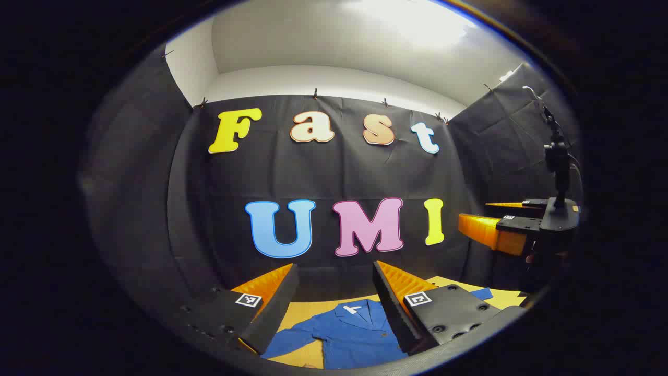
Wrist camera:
I'm trying to tell which is farther from the camera, pixel (263, 273) or pixel (456, 258).
Pixel (456, 258).

I'm trying to tell which is farther from the camera, pixel (353, 154) or pixel (456, 151).
Pixel (456, 151).

I'm trying to tell which is farther from the camera, the black cloth wall at (334, 172) or pixel (406, 94).
Pixel (406, 94).

I'm trying to tell which is farther from the camera, pixel (424, 200) or pixel (220, 187).
Pixel (424, 200).

